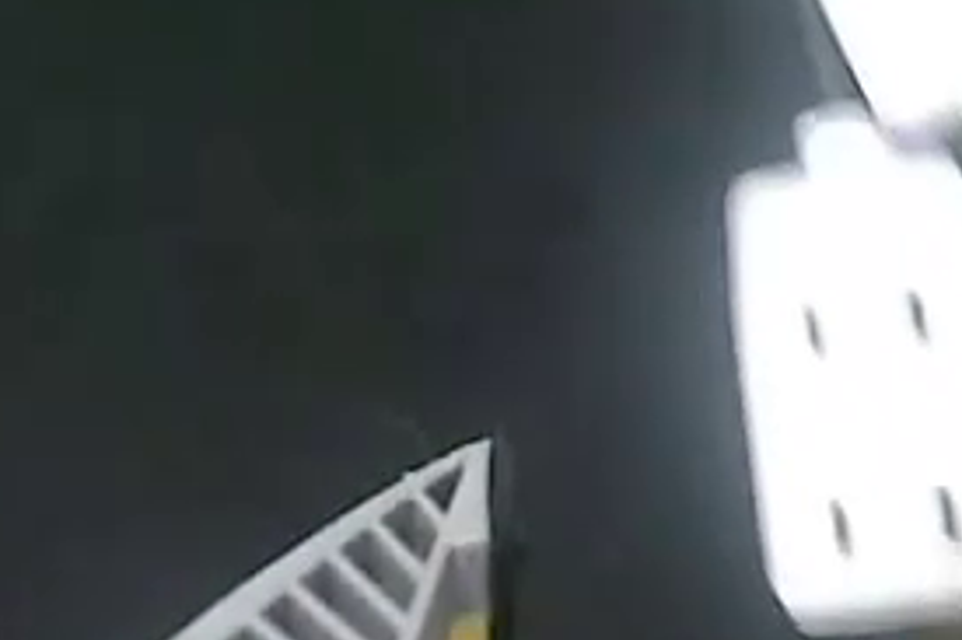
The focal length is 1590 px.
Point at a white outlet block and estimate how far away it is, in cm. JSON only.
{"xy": [869, 323], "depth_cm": 17.7}
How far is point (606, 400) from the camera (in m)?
0.201
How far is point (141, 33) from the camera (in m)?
0.224
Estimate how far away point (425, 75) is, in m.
0.211
